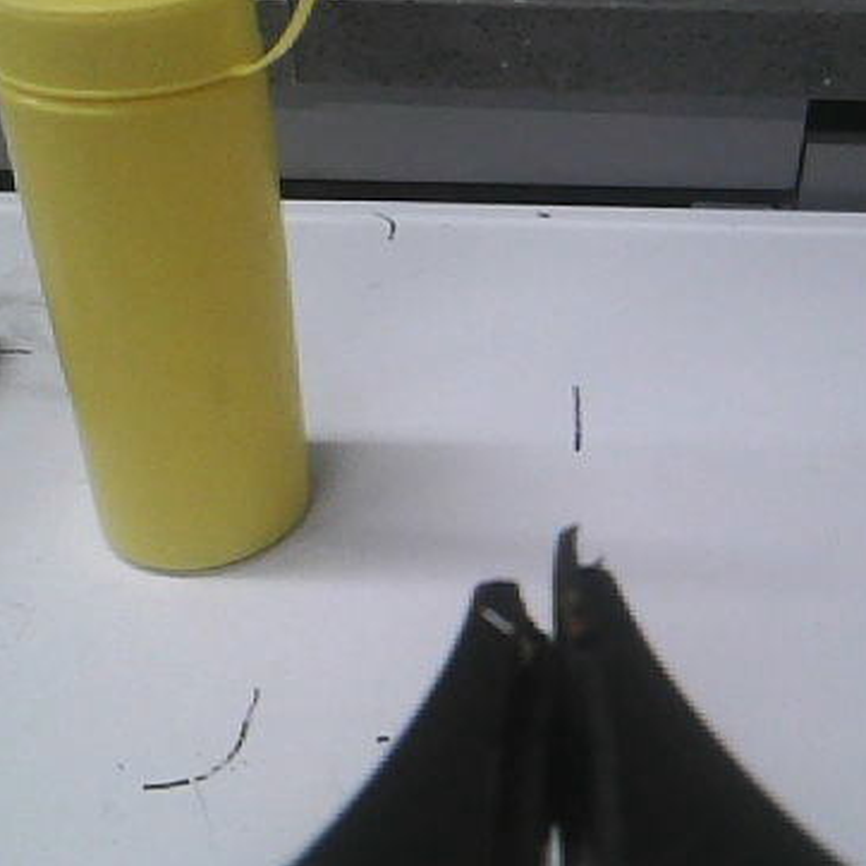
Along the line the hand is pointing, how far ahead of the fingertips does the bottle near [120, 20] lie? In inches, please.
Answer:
Around 6.4 in forward.
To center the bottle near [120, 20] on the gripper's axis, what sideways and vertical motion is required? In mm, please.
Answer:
Go 91 mm left and 47 mm up.
